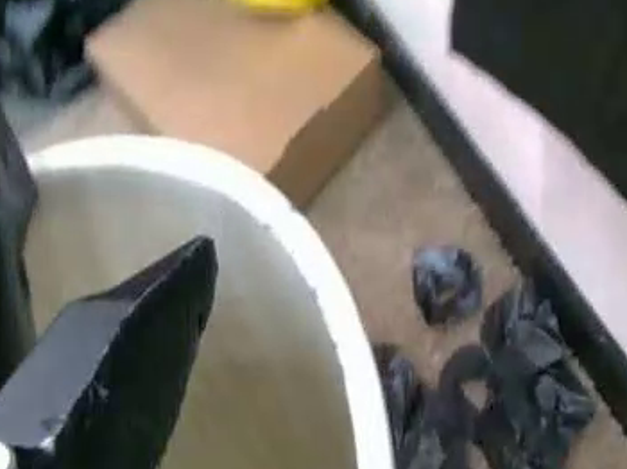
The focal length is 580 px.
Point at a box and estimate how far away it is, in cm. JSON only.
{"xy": [285, 93], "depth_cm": 55.8}
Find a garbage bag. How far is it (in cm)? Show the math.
Location: (445, 272)
Edges: (412, 285), (480, 285)
Size in pixels = 480 - 412 = 68 px
Real size ≈ 6.0 cm
Depth = focal length · real size / size in pixels = 580 · 6.0 / 68 = 51.2 cm
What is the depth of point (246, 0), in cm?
58.6
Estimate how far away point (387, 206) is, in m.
0.572
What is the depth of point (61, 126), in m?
0.656
